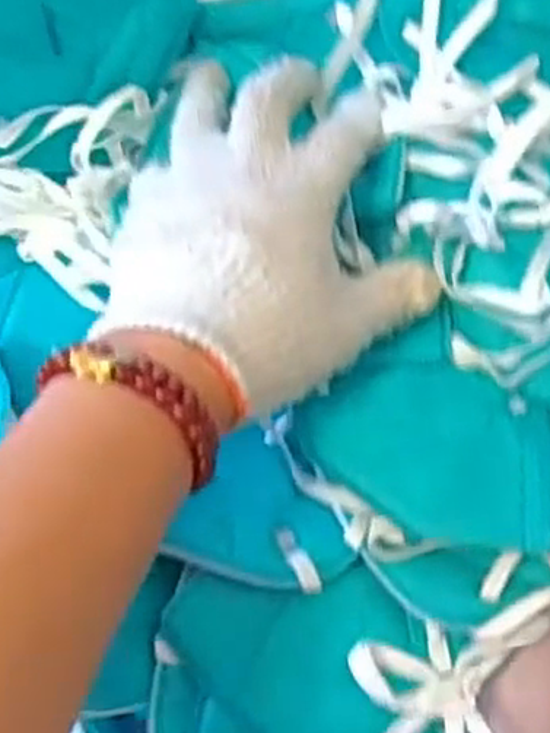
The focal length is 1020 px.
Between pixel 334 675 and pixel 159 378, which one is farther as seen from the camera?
pixel 334 675

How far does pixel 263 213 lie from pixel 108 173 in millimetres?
115

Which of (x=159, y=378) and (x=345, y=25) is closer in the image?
(x=159, y=378)

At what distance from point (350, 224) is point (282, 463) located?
10.7 cm

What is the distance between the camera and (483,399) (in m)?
0.432

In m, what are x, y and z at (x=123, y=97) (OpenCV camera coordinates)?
(-0.069, -0.123, 0.462)

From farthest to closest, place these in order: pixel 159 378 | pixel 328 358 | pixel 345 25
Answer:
pixel 345 25
pixel 328 358
pixel 159 378

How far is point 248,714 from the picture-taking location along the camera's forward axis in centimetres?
41.4

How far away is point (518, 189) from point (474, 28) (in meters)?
0.072

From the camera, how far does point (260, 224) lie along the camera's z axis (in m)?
0.386

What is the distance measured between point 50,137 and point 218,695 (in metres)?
0.251

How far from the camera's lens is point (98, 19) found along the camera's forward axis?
449 millimetres

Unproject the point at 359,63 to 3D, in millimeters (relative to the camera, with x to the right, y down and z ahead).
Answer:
(38, -138, 452)

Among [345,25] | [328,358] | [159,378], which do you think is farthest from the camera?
[345,25]

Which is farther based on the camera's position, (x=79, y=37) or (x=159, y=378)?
(x=79, y=37)

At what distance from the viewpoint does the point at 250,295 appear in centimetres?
37.4

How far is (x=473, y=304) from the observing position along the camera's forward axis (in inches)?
16.98

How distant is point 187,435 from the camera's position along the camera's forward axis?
342 millimetres

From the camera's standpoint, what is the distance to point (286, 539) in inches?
16.50

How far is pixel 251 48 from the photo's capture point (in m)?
0.475

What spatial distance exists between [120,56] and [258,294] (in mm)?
155

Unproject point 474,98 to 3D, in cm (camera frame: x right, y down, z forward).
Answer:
(8.6, -11.6, 42.7)

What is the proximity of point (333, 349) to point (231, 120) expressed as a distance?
107mm
